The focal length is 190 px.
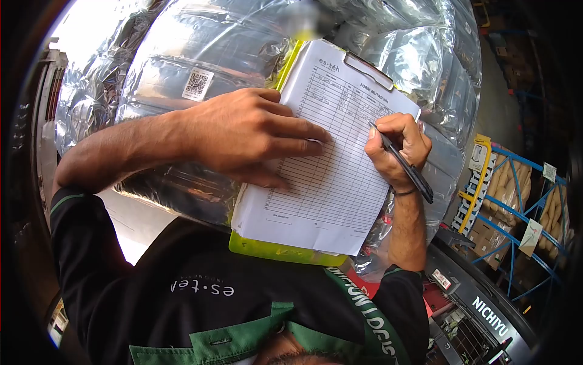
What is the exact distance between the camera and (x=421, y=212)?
27.7 cm

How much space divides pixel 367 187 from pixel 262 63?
0.232m

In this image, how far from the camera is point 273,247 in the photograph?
0.973 feet

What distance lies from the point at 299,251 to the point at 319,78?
0.271 meters

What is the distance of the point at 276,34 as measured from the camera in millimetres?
181

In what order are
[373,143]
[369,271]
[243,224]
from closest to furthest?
1. [373,143]
2. [243,224]
3. [369,271]

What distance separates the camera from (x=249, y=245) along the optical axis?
28.6 centimetres

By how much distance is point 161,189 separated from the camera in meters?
0.212

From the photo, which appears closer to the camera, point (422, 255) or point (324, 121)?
point (324, 121)

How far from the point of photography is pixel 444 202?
381 millimetres

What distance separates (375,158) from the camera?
0.229m

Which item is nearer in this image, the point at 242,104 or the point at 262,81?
the point at 242,104

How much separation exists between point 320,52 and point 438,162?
349 mm

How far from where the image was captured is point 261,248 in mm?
291

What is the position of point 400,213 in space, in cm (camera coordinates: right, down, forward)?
(17.7, 4.8, 28.6)

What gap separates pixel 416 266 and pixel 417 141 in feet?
0.860

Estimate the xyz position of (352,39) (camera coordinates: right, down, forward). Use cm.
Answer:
(17.6, -46.8, 44.8)

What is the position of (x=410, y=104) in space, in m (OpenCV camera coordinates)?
(0.190, -0.135, 0.250)

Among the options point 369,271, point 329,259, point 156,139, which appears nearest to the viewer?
point 156,139

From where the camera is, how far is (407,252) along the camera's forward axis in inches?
11.74

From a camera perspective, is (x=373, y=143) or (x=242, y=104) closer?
(x=242, y=104)

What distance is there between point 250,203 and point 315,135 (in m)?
0.122

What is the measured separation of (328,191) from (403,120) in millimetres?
142
